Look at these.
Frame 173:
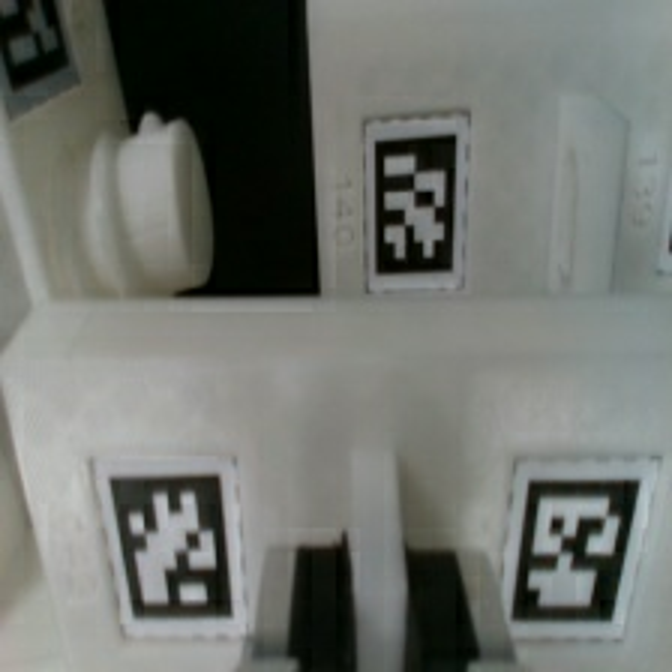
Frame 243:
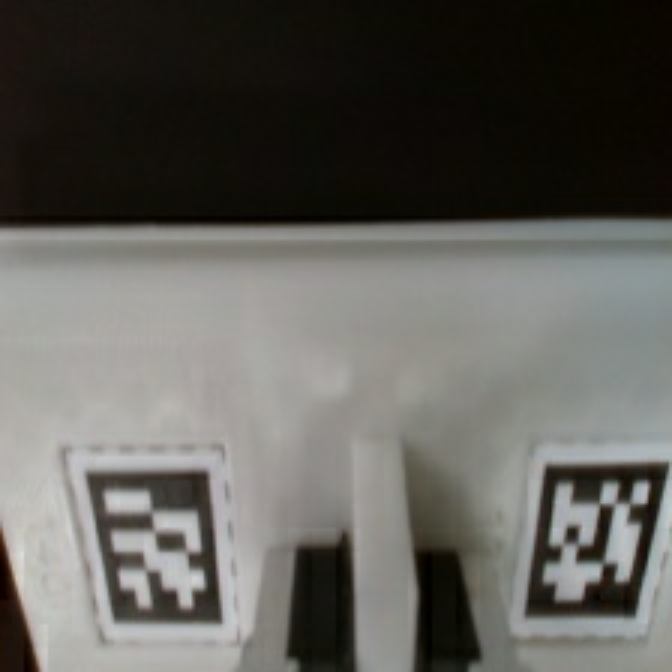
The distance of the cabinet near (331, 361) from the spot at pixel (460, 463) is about 2 cm.
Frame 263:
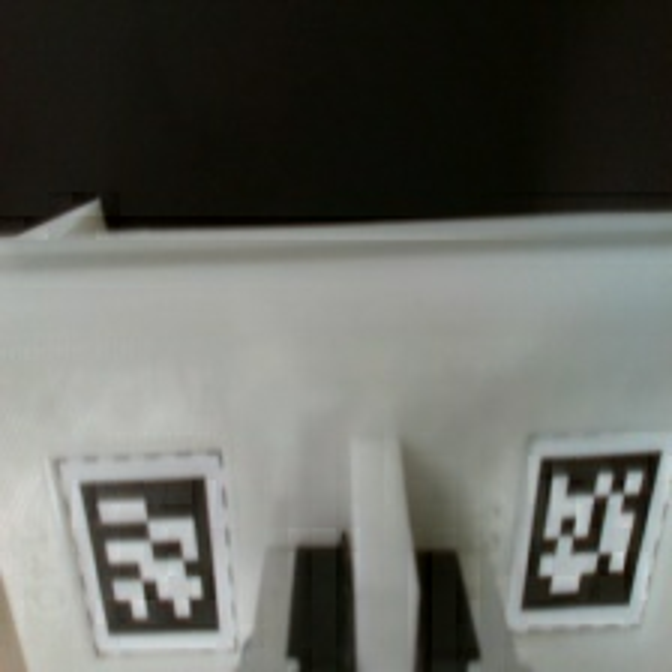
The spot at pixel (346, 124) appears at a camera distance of 12 cm.
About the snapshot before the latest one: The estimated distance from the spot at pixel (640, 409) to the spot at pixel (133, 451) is 8 cm.
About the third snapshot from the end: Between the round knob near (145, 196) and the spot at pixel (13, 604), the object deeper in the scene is the spot at pixel (13, 604).
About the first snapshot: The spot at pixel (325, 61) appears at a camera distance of 11 cm.
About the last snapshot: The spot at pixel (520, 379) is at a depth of 7 cm.
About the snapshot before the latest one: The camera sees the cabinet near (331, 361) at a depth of 7 cm.
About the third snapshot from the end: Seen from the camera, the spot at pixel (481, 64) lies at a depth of 11 cm.
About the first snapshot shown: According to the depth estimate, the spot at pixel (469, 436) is 7 cm from the camera.
